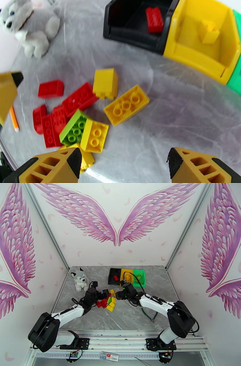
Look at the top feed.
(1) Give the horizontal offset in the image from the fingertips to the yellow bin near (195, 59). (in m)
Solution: 0.107 metres right
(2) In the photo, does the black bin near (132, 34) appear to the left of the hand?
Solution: no
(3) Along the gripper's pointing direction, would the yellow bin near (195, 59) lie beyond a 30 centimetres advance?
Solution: no
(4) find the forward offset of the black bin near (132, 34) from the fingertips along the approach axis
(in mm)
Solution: about 166 millimetres
